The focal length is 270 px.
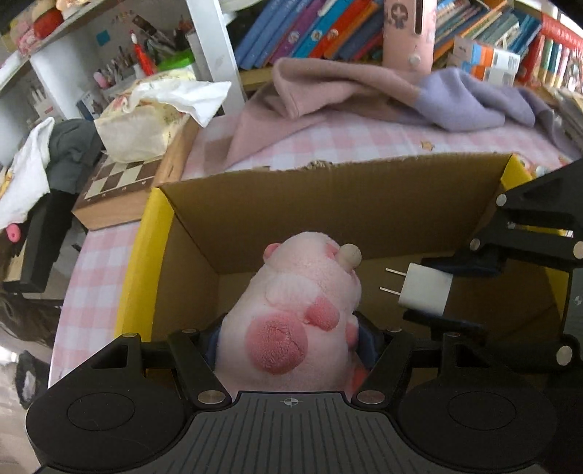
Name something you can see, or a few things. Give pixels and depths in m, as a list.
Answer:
- pink plush toy (295,321): 0.098 m
- cardboard box (328,204): 0.167 m
- pink-checked cloth (98,276): 0.264 m
- chessboard (120,179): 0.276 m

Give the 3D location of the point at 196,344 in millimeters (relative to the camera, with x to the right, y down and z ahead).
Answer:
(-37, 35, 95)

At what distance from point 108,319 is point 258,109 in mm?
306

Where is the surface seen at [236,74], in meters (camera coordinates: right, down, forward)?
(-0.086, -0.270, 0.346)

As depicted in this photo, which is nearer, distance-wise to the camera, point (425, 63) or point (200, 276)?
point (200, 276)

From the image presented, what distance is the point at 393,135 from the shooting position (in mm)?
321

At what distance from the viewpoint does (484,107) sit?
11.87 inches

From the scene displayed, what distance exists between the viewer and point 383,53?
1.116 ft

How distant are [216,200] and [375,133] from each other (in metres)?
0.261

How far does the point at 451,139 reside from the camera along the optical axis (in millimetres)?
309

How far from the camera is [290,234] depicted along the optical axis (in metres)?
0.193

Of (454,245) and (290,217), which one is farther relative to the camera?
(454,245)

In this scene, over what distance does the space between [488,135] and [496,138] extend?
0.054 ft

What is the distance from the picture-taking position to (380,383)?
0.214 feet

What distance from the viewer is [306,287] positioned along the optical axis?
0.355 ft

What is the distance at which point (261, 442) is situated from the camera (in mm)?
46

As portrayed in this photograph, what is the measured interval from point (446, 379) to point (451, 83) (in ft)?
1.268

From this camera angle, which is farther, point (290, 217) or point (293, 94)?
point (293, 94)
